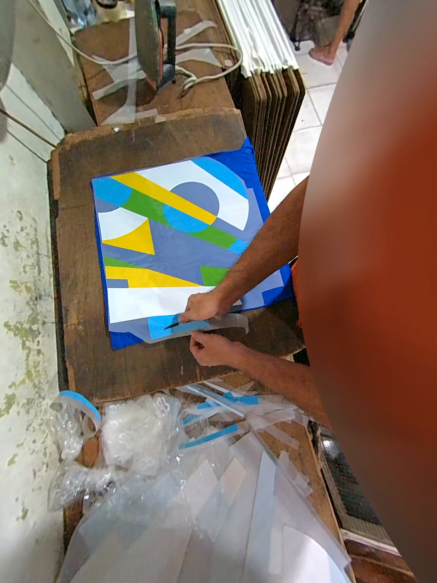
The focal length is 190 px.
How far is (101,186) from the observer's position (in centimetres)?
56.6

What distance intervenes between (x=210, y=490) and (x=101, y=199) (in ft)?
2.607

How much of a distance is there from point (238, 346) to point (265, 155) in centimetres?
89.8

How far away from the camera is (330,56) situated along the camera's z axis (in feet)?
5.671

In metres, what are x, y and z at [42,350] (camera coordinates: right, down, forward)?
(-0.448, 0.150, 0.486)

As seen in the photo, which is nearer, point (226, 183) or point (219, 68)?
point (226, 183)

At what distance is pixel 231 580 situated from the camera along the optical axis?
0.407 meters

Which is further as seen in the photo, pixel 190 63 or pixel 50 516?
pixel 190 63

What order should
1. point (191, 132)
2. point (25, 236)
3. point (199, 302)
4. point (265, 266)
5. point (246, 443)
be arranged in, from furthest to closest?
point (191, 132), point (25, 236), point (246, 443), point (199, 302), point (265, 266)

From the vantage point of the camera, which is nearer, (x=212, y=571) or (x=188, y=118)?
(x=212, y=571)

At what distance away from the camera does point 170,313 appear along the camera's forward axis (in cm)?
49.7

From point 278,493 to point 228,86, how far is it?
1206 mm

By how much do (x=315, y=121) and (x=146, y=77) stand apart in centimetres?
159.8

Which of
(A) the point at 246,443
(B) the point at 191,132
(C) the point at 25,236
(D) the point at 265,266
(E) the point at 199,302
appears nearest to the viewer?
(D) the point at 265,266

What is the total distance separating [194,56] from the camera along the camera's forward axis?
2.168 ft

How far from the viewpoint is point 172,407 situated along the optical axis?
0.482 meters

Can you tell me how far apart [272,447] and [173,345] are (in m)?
0.345

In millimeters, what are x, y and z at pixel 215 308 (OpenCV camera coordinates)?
(-5, 34, 385)

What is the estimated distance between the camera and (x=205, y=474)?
442mm

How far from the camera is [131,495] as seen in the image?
1.386ft

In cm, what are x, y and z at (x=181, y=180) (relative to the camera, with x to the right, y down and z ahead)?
(-11.1, -33.3, 57.4)

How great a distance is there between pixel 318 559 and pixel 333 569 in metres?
0.033

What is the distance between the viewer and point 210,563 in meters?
0.411
